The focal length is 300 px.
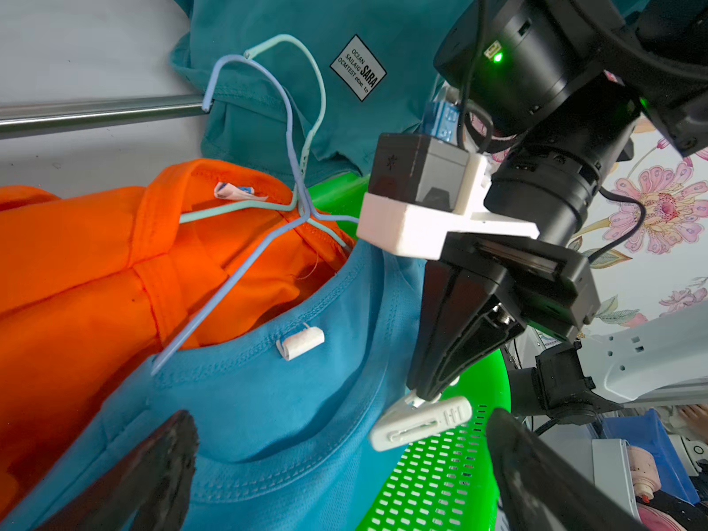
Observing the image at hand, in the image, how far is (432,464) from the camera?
0.838 ft

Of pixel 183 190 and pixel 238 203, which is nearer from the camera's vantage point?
pixel 183 190

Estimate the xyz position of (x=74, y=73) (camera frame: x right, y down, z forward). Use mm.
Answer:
(-221, -142, 223)

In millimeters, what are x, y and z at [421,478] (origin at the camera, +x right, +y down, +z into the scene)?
(54, 163, 250)

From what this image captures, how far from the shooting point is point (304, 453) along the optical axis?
0.450 ft

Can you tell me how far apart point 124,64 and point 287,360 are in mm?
292

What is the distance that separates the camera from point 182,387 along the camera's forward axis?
0.378 feet

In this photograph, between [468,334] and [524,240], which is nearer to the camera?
[524,240]

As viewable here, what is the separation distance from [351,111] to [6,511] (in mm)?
289

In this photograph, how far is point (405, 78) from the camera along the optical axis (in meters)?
0.265

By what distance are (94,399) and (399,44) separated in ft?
0.972

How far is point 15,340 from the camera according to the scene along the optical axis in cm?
7.7

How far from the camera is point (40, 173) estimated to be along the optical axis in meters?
0.187

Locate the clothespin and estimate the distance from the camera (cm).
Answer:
[421, 423], 17.0 cm

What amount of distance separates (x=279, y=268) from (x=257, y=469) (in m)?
0.098

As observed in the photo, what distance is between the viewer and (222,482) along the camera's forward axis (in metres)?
0.113

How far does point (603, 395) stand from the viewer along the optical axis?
36.7cm

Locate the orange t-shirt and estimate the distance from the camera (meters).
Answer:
[38, 275], 0.084 meters

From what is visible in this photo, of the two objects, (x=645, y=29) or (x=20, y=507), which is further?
(x=645, y=29)
